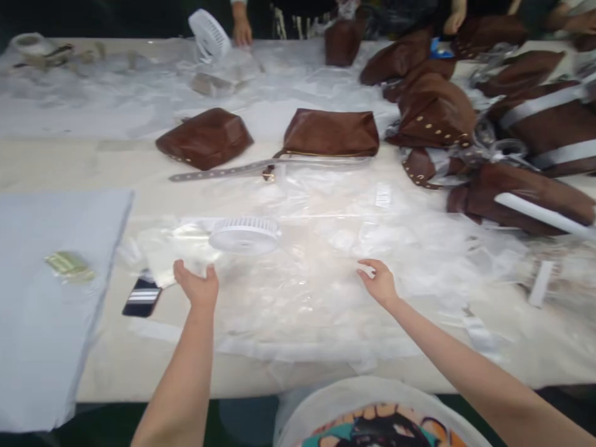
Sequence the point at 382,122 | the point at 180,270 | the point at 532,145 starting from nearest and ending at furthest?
the point at 180,270, the point at 532,145, the point at 382,122

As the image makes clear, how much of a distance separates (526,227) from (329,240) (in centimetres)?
56.2

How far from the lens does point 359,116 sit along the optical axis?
2.130 feet

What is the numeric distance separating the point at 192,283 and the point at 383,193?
2.139 ft

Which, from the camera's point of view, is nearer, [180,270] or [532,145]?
[180,270]

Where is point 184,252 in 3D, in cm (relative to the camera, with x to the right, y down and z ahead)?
(-33.4, 11.6, 59.9)

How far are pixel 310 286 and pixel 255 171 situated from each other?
1.729 feet

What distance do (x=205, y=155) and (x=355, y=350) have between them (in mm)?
870

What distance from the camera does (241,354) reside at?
1.586 feet

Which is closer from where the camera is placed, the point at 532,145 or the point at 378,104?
the point at 532,145

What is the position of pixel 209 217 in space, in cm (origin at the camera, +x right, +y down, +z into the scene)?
(-27.9, -2.6, 63.8)

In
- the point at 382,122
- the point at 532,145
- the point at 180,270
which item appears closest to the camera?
the point at 180,270

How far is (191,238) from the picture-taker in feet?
1.992

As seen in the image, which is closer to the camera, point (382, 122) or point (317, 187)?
point (317, 187)

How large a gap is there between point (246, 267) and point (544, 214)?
78.0cm

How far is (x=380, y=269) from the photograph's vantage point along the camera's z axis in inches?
17.70

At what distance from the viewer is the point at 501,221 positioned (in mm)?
532

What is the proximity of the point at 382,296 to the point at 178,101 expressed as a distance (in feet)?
4.062

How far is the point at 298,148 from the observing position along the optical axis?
27.67 inches

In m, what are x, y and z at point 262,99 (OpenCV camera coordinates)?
(-0.149, -0.714, 0.861)

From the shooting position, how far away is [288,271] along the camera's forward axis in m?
0.579

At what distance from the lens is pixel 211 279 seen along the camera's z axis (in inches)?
18.02

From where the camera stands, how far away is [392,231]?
2.002ft
